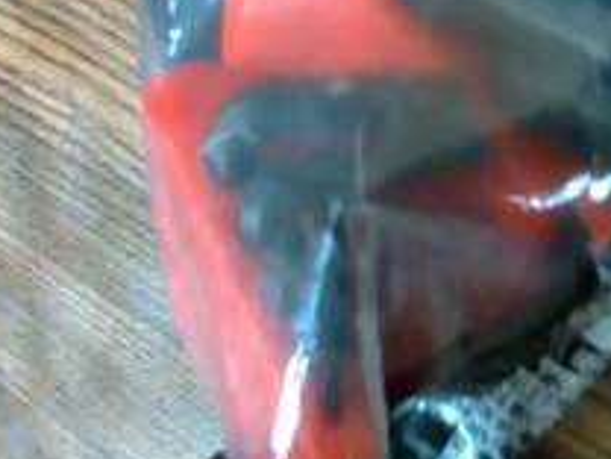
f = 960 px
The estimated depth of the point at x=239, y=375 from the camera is 9 cm.
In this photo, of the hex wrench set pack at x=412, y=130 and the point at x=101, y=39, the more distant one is the point at x=101, y=39.
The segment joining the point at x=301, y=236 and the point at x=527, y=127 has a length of 2 cm.
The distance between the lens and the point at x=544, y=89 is 7 cm.
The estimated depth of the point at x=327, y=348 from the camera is 8 cm.
